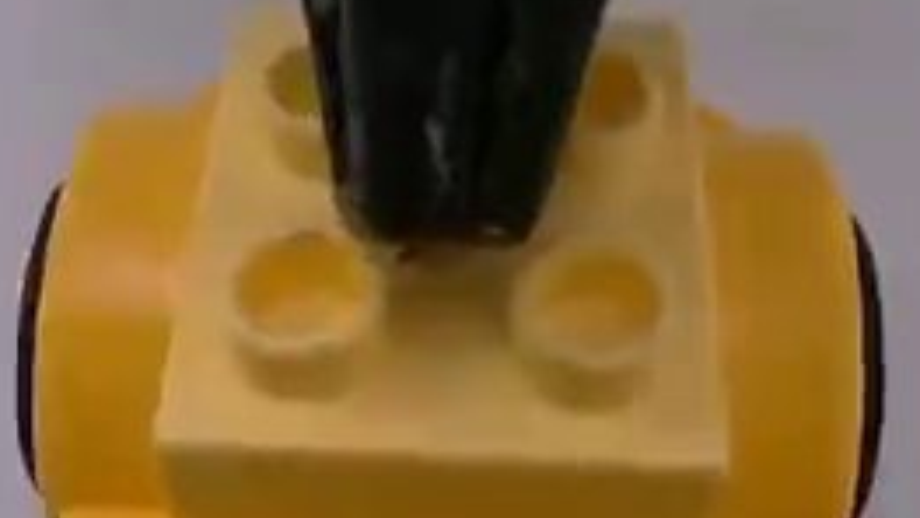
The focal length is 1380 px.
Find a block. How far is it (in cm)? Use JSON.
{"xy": [484, 425], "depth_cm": 7.5}
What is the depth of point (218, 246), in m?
0.080
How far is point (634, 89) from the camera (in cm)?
8.8
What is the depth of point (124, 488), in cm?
9.2
